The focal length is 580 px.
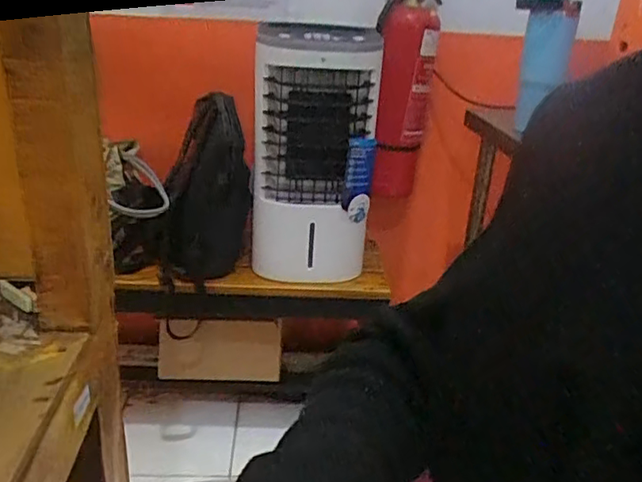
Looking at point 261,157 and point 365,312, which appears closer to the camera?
point 261,157

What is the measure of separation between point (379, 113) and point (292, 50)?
22.9 centimetres

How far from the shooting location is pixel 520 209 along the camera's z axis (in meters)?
1.427

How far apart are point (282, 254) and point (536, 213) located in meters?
0.674

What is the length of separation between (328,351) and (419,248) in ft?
1.206

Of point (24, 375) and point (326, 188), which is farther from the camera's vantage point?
point (326, 188)

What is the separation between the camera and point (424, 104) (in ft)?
4.501

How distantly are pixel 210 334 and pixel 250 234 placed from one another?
0.945 feet

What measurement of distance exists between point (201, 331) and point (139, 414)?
1.060ft

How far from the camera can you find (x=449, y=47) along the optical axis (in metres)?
1.288

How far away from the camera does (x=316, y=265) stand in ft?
4.188

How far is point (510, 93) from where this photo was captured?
4.747ft

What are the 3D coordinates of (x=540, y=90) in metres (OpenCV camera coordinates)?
(0.378, -0.258, 0.989)

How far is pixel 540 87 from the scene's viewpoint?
985 mm

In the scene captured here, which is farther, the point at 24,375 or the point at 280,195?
the point at 280,195

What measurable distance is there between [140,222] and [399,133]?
0.601 meters

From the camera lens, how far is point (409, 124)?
1334mm

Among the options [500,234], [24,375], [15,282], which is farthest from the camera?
[500,234]

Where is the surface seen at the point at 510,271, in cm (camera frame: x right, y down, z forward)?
(48.9, 7.9, 149.1)

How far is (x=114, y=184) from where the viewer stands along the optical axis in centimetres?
133.5

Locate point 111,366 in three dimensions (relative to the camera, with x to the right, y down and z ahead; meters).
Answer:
(-0.171, 0.102, 0.470)

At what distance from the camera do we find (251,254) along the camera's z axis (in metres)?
1.223

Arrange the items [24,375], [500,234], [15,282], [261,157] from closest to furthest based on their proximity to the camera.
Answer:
[24,375]
[15,282]
[261,157]
[500,234]
